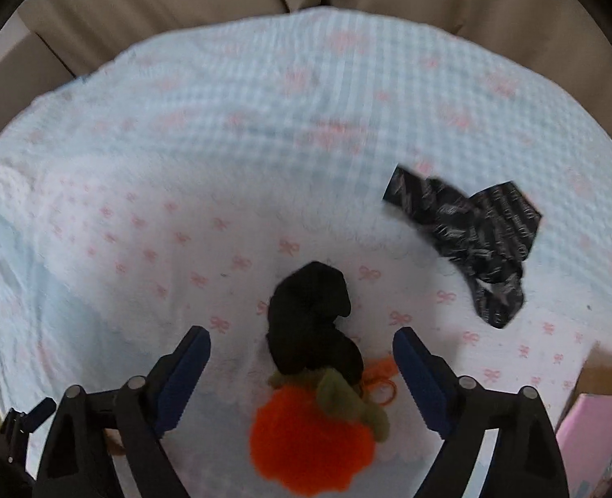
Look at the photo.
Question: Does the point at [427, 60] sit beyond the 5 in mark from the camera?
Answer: yes

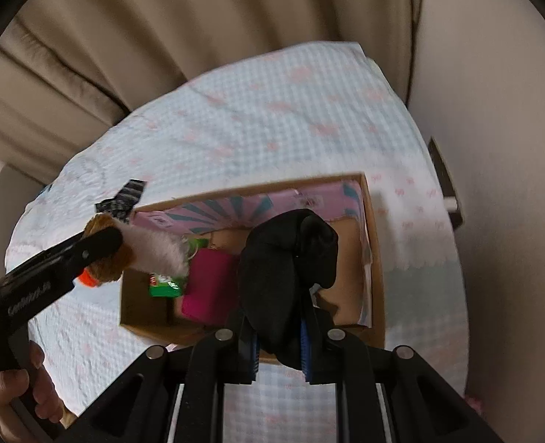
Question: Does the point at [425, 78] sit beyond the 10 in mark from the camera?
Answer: yes

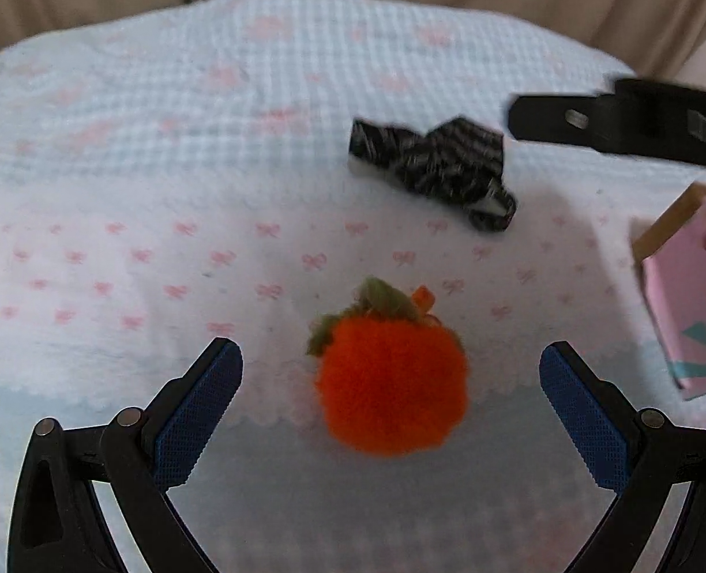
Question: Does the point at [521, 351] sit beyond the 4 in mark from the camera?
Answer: yes

